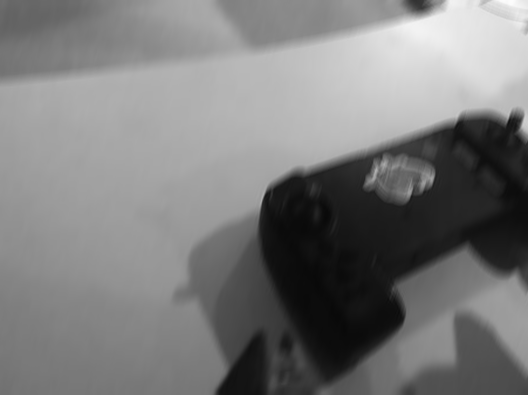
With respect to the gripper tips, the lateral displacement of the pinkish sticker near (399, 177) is 2.3 in right.
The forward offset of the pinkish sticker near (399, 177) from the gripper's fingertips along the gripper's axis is 9.0 in.
